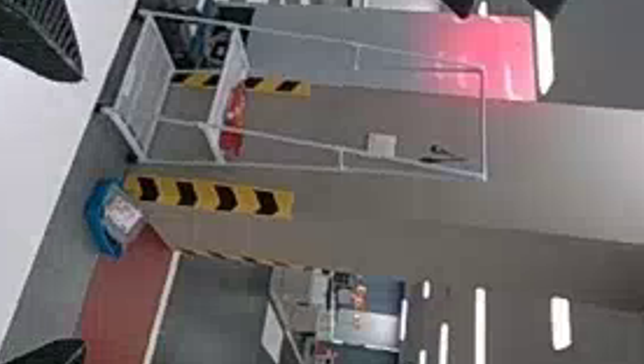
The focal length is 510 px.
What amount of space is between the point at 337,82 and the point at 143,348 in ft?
5.95

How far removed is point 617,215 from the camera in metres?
2.14

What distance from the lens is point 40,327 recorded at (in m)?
1.78

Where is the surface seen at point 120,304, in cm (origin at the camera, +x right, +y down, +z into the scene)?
(-100.5, 61.0, 242.1)

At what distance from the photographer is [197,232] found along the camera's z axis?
8.693 ft

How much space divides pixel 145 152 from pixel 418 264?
4.780 feet

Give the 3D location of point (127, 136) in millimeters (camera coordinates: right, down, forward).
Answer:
(-854, -198, 2167)

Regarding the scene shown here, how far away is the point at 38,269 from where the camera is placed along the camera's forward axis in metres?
1.74

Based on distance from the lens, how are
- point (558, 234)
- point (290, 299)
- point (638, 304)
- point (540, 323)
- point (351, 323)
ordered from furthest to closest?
point (351, 323), point (290, 299), point (540, 323), point (638, 304), point (558, 234)

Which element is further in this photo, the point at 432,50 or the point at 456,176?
the point at 432,50

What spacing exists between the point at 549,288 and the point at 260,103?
67.99 inches

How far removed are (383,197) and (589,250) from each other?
89.0cm

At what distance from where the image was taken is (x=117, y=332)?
241.1 cm

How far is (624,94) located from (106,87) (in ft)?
10.69

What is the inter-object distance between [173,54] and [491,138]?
5.301 feet

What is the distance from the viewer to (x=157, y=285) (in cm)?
286.3

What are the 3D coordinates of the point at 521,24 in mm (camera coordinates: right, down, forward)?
(1027, -814, 2744)

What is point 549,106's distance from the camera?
2426 mm

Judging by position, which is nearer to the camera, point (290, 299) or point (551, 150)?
point (551, 150)

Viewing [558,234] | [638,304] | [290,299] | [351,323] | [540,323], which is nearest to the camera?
[558,234]

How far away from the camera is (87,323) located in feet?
6.93

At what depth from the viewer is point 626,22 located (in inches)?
144.30

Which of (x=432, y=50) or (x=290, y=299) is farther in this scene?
(x=290, y=299)
